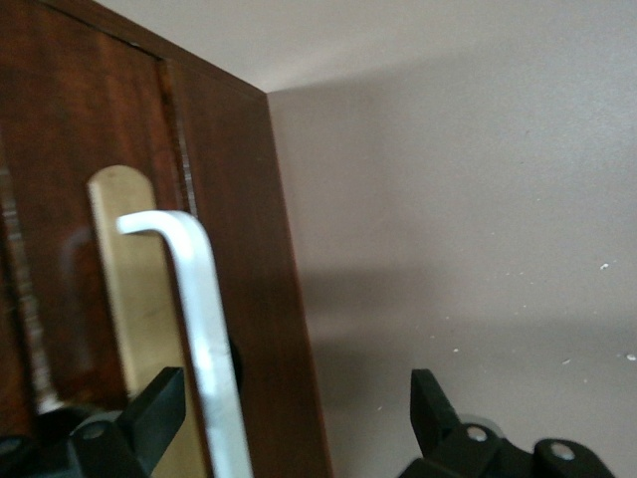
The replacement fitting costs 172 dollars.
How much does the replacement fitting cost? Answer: The replacement fitting costs 172 dollars.
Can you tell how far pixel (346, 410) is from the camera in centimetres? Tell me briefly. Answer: From the viewpoint of this photo, pixel (346, 410) is 29.8cm away.
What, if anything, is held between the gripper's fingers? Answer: Nothing visible
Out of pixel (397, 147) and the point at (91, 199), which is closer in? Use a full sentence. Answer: From the camera's viewpoint, the closer of pixel (397, 147) and the point at (91, 199) is the point at (91, 199).
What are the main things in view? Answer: Wooden door, metal handle, gold-coloured plate, wall, black gripper fingers
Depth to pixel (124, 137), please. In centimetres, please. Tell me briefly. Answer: Pixel (124, 137) sits 16.1cm from the camera.
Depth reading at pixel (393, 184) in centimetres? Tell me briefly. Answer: Pixel (393, 184) sits 26.6cm from the camera.
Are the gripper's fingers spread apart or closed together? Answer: The gripper's fingers are spread apart.
